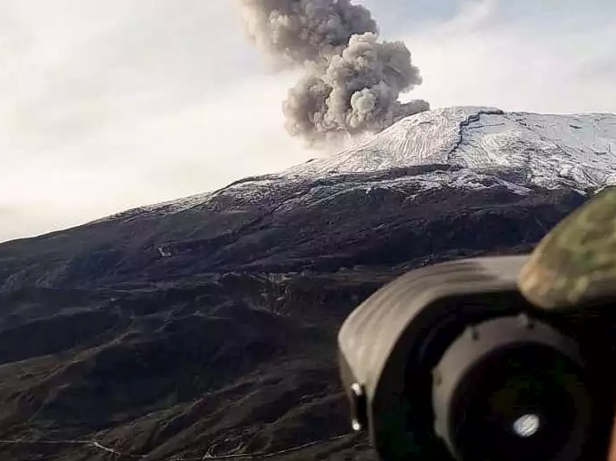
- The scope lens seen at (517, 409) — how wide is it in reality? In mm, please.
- roughly 52 mm
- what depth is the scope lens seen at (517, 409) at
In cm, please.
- roughly 54 cm
